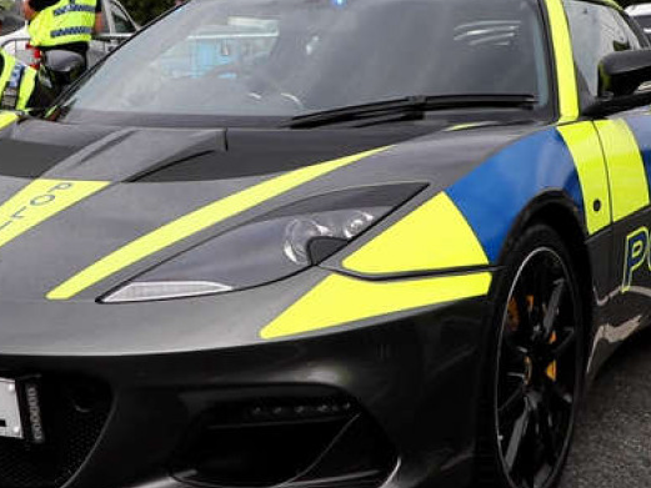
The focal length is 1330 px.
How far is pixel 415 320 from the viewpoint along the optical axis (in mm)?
2482

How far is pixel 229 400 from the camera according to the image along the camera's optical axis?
2.34m

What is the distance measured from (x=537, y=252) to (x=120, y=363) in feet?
3.43

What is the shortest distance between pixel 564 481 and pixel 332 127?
39.7 inches

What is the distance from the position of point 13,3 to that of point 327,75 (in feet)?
5.89

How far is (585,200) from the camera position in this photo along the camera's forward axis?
10.5ft

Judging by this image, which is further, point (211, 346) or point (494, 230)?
point (494, 230)

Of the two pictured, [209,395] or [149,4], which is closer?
[209,395]

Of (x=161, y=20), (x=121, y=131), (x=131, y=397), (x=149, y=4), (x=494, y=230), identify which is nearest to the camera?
(x=131, y=397)

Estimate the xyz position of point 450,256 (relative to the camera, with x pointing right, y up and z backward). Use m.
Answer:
(0.24, -0.02, -2.62)

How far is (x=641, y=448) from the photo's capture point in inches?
138

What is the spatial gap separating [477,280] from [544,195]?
0.41 m

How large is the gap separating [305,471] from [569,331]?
0.94 metres

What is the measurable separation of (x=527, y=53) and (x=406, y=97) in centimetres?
41

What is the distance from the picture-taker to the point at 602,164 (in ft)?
11.1

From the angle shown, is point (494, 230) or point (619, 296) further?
point (619, 296)

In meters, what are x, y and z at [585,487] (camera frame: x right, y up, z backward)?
(0.61, -0.57, -3.20)

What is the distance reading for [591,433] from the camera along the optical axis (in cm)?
363

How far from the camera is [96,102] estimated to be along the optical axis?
11.9 feet

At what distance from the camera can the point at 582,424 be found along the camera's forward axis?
3716 mm

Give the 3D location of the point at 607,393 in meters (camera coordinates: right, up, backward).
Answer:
(0.83, -0.44, -4.03)

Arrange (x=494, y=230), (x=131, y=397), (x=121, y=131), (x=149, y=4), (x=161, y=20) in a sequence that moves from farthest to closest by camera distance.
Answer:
(x=149, y=4)
(x=161, y=20)
(x=121, y=131)
(x=494, y=230)
(x=131, y=397)

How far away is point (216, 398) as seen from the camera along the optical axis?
2334mm
